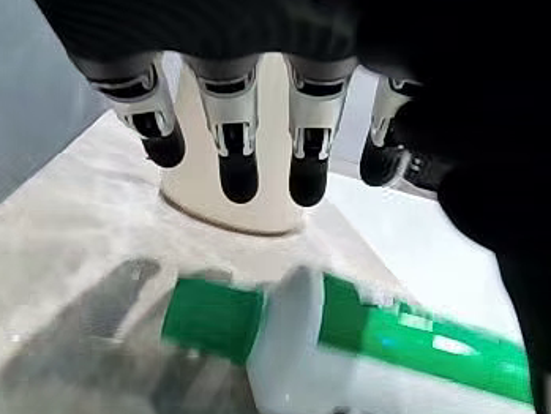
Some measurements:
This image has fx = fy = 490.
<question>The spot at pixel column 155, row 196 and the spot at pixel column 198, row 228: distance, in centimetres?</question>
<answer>3.6 cm</answer>
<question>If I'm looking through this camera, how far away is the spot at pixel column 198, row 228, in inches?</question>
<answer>12.6 in</answer>
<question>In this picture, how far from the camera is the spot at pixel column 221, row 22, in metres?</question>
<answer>0.083 m</answer>
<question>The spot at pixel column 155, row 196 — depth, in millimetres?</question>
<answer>329 mm</answer>
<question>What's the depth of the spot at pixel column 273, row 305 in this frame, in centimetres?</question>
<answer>16.0 cm</answer>
